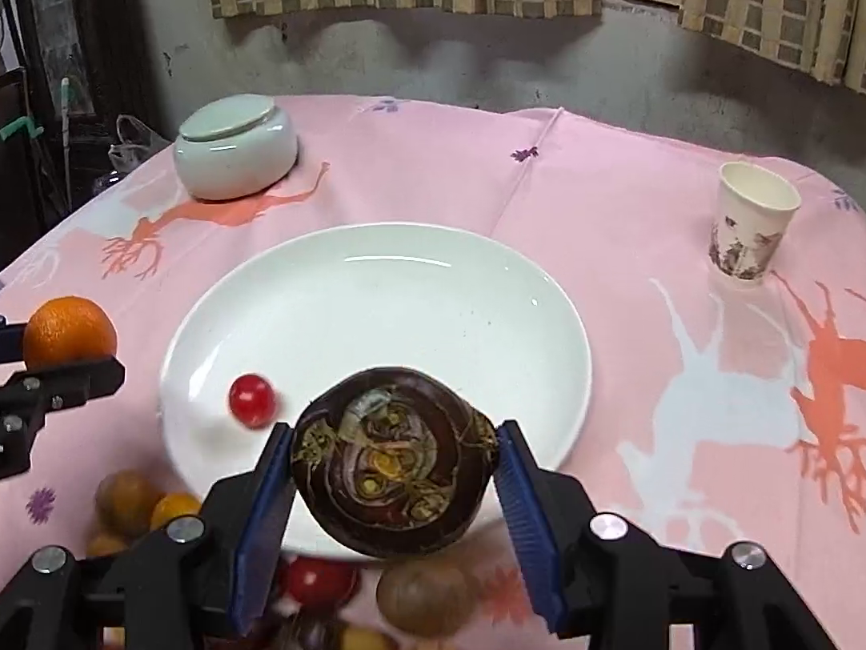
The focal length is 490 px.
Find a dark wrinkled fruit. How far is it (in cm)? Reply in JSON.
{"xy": [390, 457], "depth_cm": 9.9}
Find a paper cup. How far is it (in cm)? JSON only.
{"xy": [759, 204], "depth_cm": 27.3}
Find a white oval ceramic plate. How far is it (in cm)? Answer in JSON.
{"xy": [452, 305], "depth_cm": 33.8}
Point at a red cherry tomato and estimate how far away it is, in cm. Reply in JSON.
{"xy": [252, 399], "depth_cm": 26.4}
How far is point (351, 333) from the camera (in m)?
0.327
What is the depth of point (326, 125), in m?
0.588
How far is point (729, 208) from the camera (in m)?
0.301
